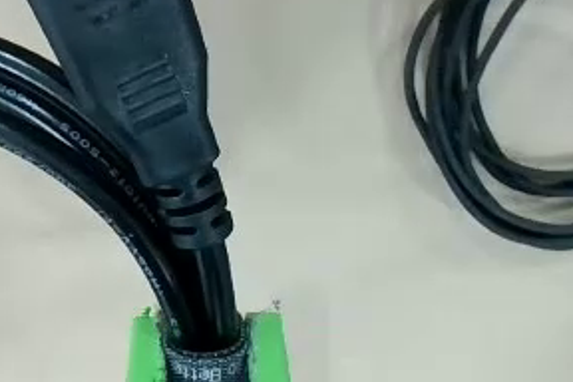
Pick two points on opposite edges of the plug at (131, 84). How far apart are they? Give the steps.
Physical size ≈ 2.0 cm
Edges: (83, 107), (205, 51)
Size in pixels = √((205 − 83)² + (107 − 51)²) = 134 px
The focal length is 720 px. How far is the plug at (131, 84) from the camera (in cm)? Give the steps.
Distance = focal length × physical size / size in pixels = 720 × 2.0 / 134 = 10.7 cm
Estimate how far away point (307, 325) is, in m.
0.318
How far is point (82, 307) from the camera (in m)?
0.320
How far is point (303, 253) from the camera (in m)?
0.310
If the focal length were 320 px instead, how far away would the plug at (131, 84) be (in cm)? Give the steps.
Distance = focal length × physical size / size in pixels = 320 × 2.0 / 134 = 4.8 cm
